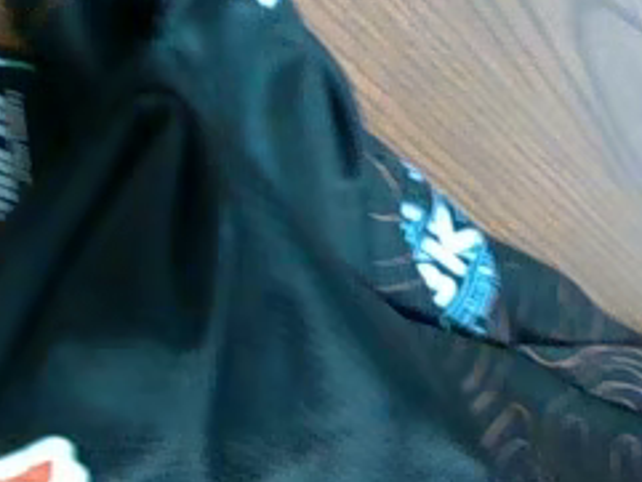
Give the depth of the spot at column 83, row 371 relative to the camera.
5.8 inches
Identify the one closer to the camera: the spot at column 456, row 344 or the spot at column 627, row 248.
the spot at column 456, row 344
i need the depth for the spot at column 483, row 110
13.5 inches
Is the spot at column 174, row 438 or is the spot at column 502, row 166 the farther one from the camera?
the spot at column 502, row 166
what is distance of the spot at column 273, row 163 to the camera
8.5 inches
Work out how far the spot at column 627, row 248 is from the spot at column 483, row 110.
6.0 inches
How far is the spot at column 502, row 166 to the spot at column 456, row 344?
3.9 inches
